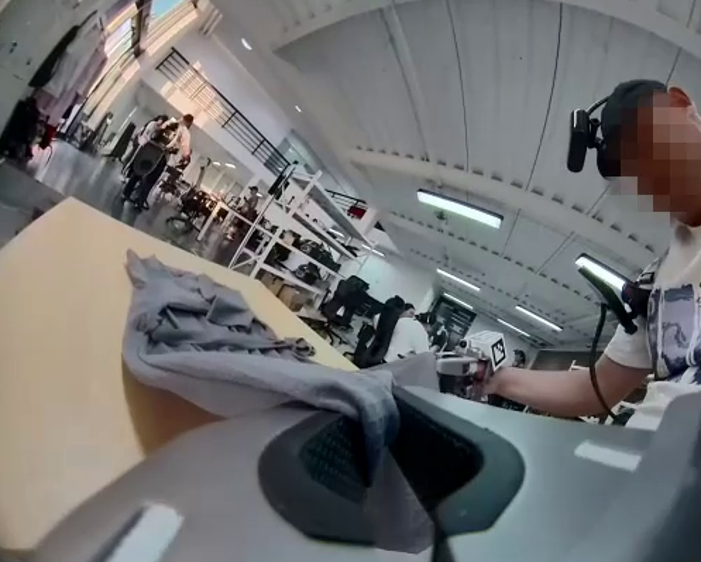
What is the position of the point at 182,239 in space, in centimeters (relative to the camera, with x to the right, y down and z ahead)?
(-247.8, -60.5, 274.4)

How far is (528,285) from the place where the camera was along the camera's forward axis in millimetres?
3505

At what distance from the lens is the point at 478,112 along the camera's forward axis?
134.8cm

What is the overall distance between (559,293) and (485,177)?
2.904 metres

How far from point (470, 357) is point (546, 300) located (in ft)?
16.291

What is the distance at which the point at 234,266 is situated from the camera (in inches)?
108.66

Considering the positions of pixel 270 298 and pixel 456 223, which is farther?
pixel 456 223

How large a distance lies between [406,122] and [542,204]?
1.744 meters

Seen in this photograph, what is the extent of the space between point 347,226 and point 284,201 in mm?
1182

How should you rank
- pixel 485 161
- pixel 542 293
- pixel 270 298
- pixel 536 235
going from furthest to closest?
pixel 542 293
pixel 536 235
pixel 485 161
pixel 270 298

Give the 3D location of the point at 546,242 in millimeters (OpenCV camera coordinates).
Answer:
(2627, -545, 2150)

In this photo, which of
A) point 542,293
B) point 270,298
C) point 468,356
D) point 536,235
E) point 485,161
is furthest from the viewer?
point 542,293

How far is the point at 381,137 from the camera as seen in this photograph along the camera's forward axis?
2527mm

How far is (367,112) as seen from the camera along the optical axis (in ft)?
7.256

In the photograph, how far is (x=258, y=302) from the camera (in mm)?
882

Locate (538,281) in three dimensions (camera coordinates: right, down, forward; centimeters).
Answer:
(351.1, 0.5, 310.9)

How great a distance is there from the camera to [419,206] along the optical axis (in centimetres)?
358.4

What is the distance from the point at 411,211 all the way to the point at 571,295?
3512 mm

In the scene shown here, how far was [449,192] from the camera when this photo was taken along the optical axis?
2628mm

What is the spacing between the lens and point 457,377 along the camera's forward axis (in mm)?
393

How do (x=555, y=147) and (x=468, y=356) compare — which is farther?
(x=555, y=147)

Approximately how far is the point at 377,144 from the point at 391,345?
2.690 m

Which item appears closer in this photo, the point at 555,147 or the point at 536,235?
the point at 555,147
